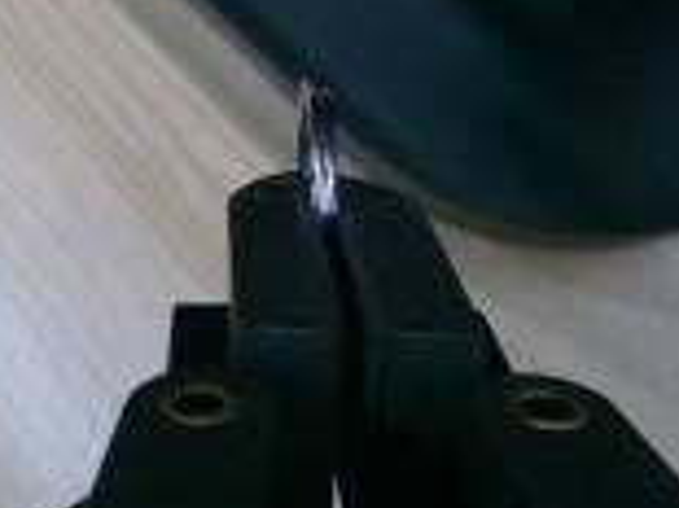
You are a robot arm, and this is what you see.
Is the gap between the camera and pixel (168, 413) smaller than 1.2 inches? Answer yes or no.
No.

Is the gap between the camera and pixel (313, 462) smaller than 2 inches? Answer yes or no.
No.

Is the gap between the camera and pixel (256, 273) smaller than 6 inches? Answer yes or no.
Yes.

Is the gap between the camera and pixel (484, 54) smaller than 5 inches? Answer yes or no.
No.

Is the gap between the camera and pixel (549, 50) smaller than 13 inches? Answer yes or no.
Yes.

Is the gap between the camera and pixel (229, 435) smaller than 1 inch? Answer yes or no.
No.

